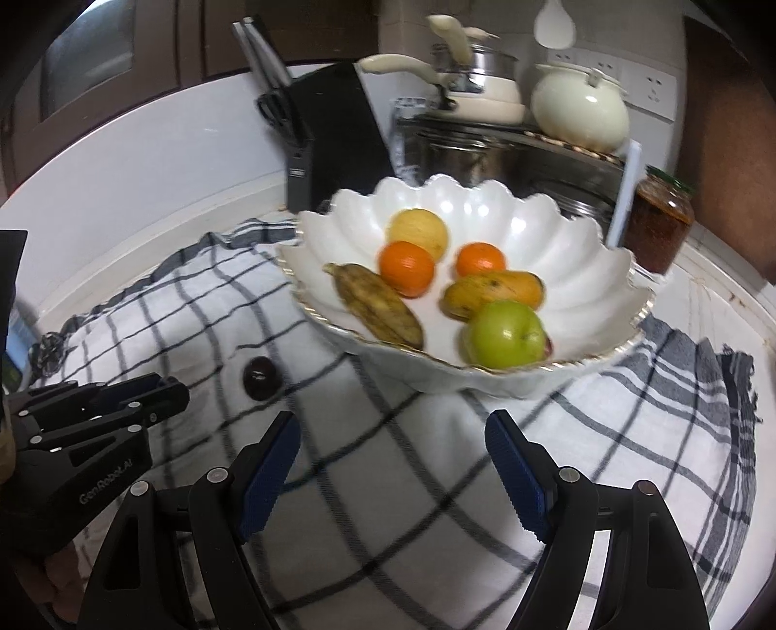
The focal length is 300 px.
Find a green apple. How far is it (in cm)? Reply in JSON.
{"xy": [505, 335], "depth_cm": 15.8}
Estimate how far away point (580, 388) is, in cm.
18.5
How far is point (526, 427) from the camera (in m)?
0.168
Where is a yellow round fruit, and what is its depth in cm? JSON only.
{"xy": [416, 226], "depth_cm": 24.5}
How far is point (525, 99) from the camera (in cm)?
37.1
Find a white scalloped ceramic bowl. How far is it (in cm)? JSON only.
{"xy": [591, 313], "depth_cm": 20.8}
